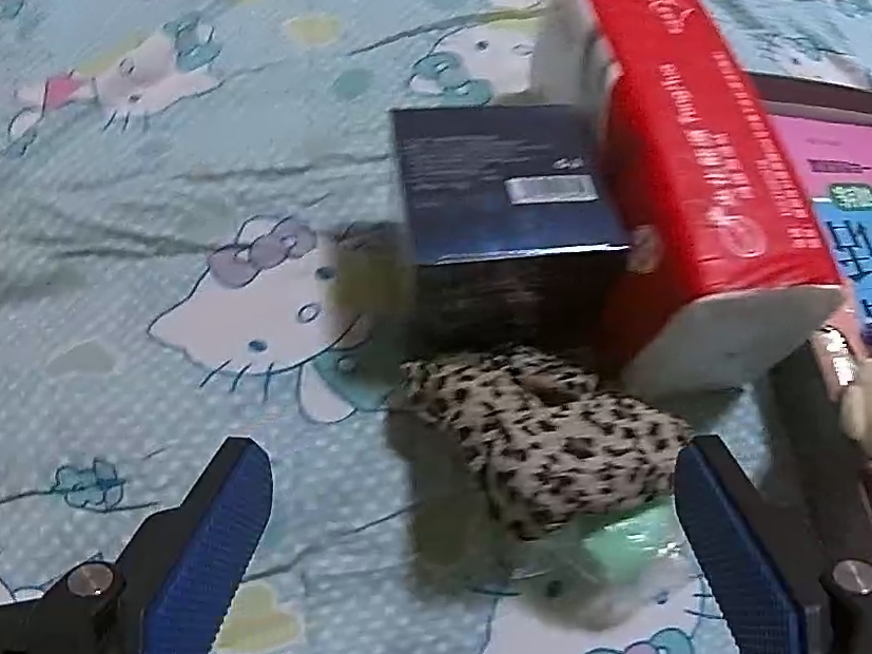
Suppose the red tissue pack gets bumped leftward in the photo. Does that move it toward the centre?
=> yes
Which image half, right or left, should the arm drop a lid in so it is on the other side from the red tissue pack?
=> left
